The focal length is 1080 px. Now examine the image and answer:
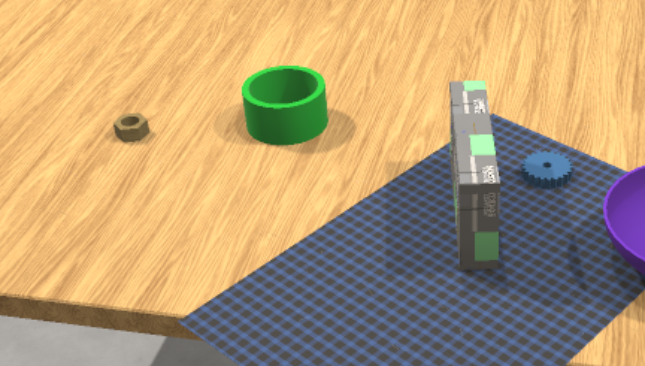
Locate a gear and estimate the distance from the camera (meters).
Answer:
(547, 169), 1.095 meters

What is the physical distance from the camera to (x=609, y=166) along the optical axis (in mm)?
1111

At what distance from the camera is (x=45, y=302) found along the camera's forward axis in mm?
1015

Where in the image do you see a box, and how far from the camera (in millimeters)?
(474, 177), 945 millimeters

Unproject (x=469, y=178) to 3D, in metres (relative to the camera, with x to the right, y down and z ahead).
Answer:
(0.129, -0.004, 0.944)

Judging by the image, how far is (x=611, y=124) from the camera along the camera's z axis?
117.5 cm

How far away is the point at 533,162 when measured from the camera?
1107 mm

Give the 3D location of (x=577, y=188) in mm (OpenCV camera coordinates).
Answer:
(259, 6, 1084)

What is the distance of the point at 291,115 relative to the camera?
116.9cm

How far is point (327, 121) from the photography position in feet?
4.00

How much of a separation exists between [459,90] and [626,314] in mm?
281

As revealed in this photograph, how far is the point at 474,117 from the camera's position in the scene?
40.32 inches

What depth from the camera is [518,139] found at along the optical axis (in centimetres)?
116.5
